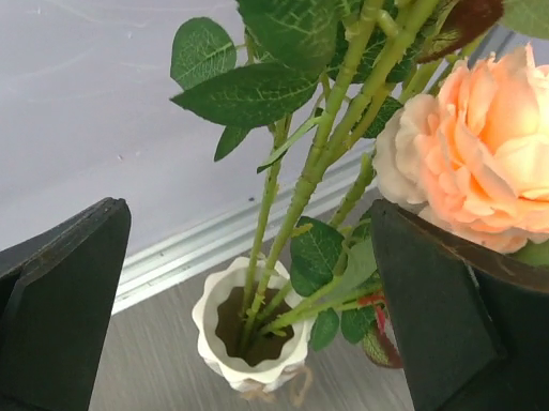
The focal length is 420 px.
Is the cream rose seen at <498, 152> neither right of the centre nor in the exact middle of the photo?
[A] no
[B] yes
A
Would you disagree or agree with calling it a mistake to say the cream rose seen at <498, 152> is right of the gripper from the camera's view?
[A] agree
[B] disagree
B
